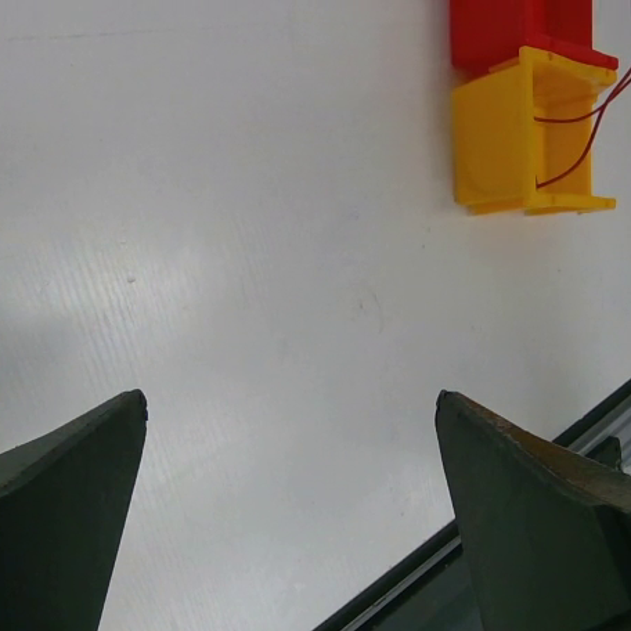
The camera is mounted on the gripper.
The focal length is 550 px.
side-to-side offset of the red bin at <490, 28> from fingertips
A) left by 16 cm
B) right by 16 cm
Answer: B) right by 16 cm
How far must the end effector move forward until its tips are level with the yellow plastic bin at <508, 152>?
A) 31 cm
B) 21 cm
C) 44 cm
D) 15 cm
Answer: A) 31 cm
Along the approach direction, how far is the red bin at <490, 28> past the fingertips?
A) 39 cm
B) 56 cm
Answer: A) 39 cm
